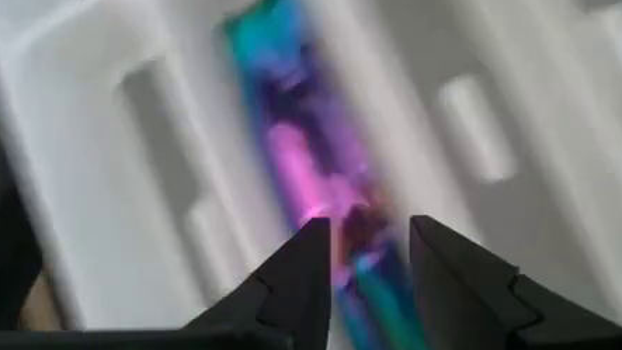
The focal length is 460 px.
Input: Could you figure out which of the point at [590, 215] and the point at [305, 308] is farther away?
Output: The point at [590, 215].
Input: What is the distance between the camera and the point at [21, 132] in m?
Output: 0.159 m.
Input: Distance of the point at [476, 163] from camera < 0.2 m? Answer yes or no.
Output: Yes.
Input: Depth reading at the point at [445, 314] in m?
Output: 0.082 m.
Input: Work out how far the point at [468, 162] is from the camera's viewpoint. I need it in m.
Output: 0.174 m.
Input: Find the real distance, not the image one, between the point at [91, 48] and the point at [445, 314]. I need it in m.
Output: 0.159 m.
